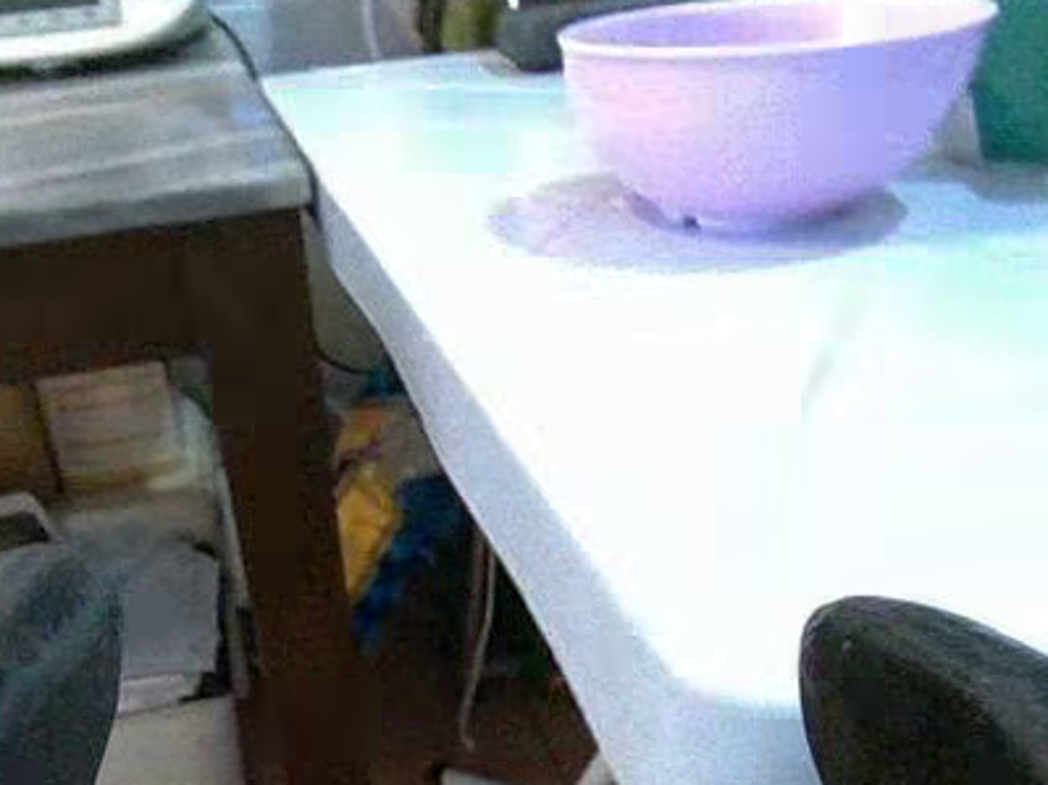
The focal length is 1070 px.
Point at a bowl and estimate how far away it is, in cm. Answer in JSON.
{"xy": [757, 111], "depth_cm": 32.6}
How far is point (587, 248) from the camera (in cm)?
38.3
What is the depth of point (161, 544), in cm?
106.0
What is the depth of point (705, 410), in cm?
26.9
